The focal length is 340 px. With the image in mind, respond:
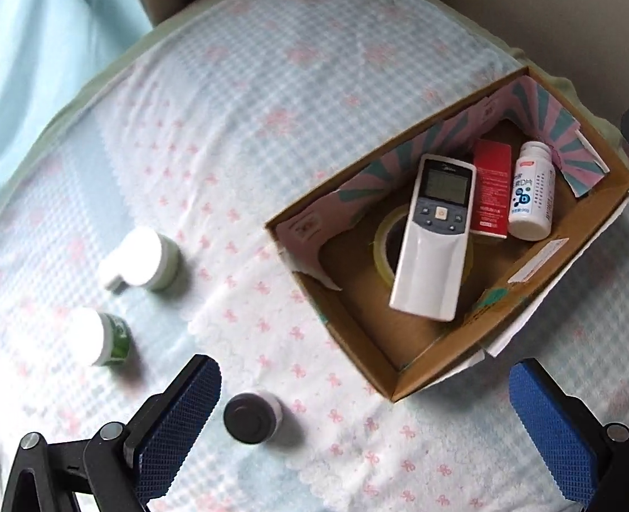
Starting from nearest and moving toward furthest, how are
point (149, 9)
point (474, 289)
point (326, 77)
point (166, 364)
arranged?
point (474, 289) → point (166, 364) → point (326, 77) → point (149, 9)

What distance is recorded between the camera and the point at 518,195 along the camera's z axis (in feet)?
0.988

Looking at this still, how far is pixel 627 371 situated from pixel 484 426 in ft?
0.634

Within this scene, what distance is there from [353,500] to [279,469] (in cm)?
8.7

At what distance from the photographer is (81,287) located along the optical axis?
0.426 metres

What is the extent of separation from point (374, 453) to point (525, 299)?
21.9 cm

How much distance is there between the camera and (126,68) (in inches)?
19.53

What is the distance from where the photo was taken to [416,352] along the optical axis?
0.324 metres

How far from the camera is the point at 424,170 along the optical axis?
312 mm

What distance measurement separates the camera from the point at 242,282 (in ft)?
1.256

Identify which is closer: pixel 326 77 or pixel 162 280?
pixel 162 280

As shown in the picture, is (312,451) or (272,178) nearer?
(312,451)

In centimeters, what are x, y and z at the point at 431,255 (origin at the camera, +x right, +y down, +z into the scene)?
(10.2, -0.1, 28.9)

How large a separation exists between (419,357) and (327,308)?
0.109 metres

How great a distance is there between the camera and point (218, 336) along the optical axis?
0.375 m

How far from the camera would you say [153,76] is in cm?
49.2

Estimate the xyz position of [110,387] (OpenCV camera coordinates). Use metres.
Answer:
(-0.285, 0.172, 0.385)

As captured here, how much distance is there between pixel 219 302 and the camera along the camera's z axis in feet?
1.257

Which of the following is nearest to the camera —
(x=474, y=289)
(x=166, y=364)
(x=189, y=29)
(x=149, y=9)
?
(x=474, y=289)

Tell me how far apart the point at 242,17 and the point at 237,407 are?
59.4 centimetres

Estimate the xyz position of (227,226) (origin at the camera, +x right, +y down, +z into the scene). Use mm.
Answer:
(-104, -35, 401)

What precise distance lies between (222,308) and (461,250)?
0.857 feet
